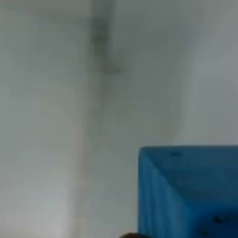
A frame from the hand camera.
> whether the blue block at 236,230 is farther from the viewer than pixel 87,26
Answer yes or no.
no
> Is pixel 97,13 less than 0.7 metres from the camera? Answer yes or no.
yes
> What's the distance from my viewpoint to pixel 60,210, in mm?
307 millimetres
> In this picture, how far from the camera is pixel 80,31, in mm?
323 millimetres
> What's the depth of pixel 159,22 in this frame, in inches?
13.0 inches
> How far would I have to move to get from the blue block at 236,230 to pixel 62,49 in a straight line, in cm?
25.0 centimetres
